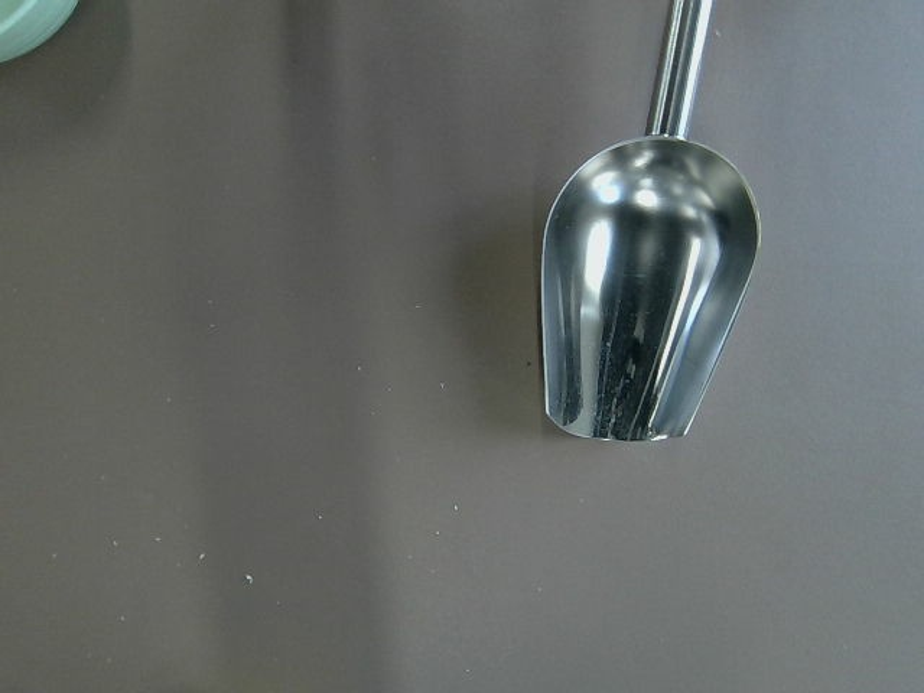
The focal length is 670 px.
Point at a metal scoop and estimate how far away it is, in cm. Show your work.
Position in the image: (653, 230)
Edges: (549, 220), (758, 220)
Apparent size = 758 - 549 = 209 px
Real size ≈ 9.1 cm
Distance from the camera = focal length · real size / apparent size = 670 · 9.1 / 209 = 29.2 cm
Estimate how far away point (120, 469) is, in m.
0.344
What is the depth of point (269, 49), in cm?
33.4
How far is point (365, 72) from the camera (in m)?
0.335
